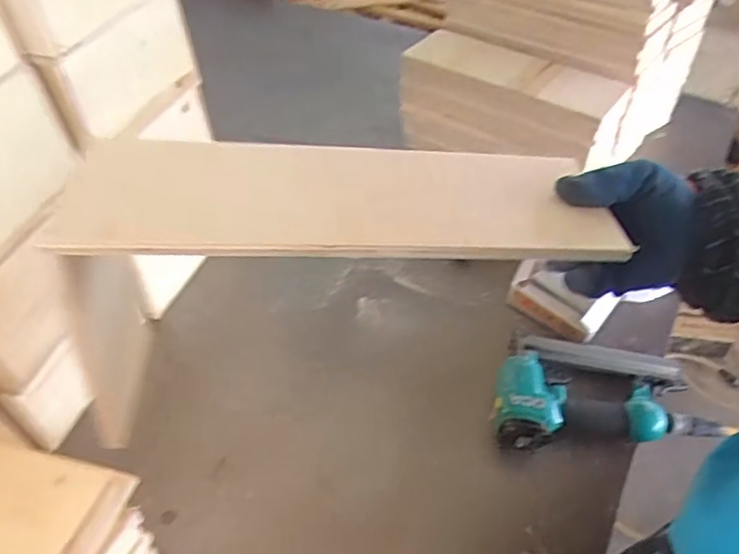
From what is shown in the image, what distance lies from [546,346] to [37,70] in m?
0.619

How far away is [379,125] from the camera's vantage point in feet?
3.977

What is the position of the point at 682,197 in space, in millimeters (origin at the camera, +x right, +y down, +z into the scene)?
(222, -56, 416)

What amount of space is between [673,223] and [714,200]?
0.034 metres

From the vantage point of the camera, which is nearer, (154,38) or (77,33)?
(77,33)

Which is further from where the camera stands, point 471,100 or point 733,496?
point 471,100

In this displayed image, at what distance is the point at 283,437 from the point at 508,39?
730 mm

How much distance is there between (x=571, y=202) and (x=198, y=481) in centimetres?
50.5

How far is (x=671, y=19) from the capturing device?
940mm

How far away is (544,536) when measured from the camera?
2.062 feet

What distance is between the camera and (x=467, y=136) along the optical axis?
1024mm

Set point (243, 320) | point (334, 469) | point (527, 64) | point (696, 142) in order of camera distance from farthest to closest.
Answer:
point (696, 142)
point (527, 64)
point (243, 320)
point (334, 469)

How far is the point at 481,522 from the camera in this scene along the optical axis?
0.643m

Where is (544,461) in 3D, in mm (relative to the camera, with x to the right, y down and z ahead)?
(200, 210, 682)

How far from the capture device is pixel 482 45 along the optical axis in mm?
1027

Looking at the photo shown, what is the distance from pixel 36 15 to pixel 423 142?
639 millimetres

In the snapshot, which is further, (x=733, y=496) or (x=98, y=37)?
(x=98, y=37)

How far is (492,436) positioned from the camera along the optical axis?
710 millimetres

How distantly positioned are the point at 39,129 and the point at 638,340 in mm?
740

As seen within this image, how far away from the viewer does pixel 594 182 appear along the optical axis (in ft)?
1.348

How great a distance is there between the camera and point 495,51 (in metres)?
0.986

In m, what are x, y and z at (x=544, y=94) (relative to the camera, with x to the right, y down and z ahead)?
(0.269, -0.280, 0.915)

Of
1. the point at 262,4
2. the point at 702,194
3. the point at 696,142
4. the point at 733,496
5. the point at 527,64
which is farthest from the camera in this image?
the point at 262,4
